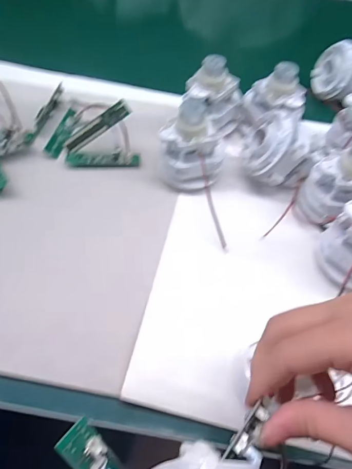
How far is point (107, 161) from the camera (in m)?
0.397
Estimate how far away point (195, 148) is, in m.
0.331
